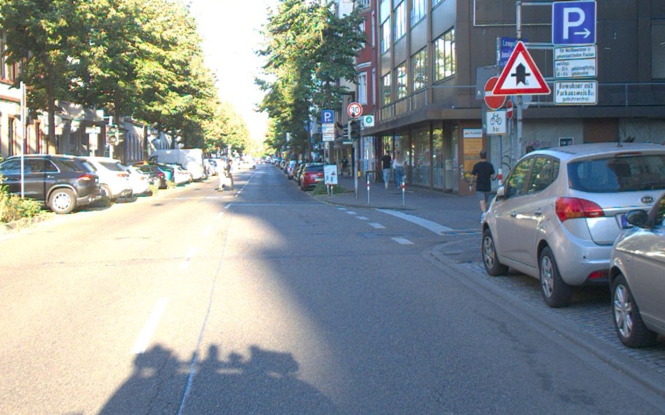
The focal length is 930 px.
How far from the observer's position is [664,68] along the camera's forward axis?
38801 millimetres

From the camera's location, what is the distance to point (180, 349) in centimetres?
747

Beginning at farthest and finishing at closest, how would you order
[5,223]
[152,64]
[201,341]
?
[152,64]
[5,223]
[201,341]

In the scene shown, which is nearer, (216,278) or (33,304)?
(33,304)

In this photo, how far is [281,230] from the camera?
66.3ft

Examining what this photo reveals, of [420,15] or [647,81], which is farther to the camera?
[420,15]

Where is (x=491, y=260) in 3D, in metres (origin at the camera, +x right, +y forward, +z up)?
(2.13, 12.70, -0.67)

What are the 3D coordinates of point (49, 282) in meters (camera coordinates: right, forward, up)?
(-3.56, 11.62, -0.91)

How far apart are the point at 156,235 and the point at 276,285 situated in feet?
26.5

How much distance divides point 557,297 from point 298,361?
3686mm

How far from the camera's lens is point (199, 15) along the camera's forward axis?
48479mm

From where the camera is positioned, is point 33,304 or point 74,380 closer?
point 74,380

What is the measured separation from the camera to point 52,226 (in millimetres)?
22454

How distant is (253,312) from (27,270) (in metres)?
5.09

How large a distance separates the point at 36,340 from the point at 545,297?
5508 mm

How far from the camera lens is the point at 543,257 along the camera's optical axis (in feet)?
33.9

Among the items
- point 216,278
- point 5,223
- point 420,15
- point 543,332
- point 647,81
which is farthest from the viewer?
point 420,15

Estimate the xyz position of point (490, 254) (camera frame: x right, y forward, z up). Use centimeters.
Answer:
(221, 1320, -62)

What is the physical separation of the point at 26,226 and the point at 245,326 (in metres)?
15.1

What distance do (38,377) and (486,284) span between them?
21.6 ft

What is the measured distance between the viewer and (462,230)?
794 inches

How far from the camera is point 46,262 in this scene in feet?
46.0

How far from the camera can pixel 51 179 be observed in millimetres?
28450
